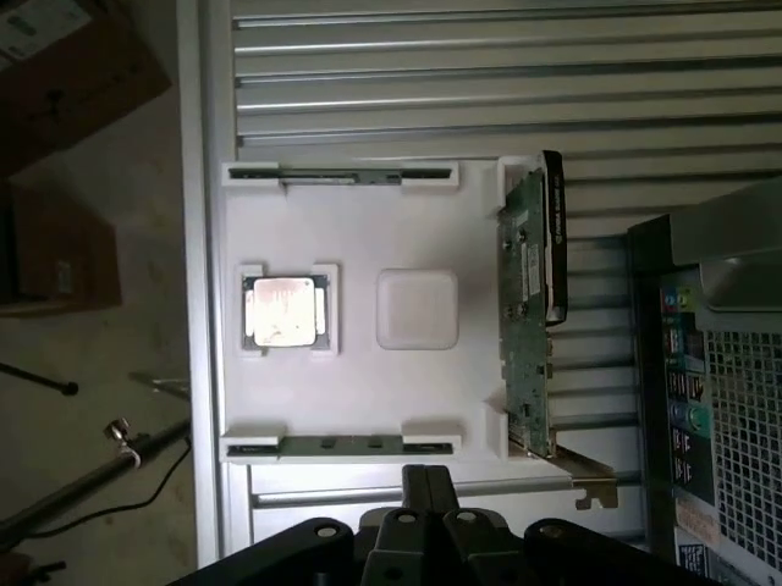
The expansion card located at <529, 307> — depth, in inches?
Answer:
~10.0 in
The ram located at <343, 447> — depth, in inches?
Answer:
~11.5 in
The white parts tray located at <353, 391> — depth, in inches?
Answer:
~12.2 in
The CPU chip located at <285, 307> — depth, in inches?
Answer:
~11.7 in
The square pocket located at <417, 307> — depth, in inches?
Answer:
~6.7 in
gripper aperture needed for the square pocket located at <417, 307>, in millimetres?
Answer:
~28 mm
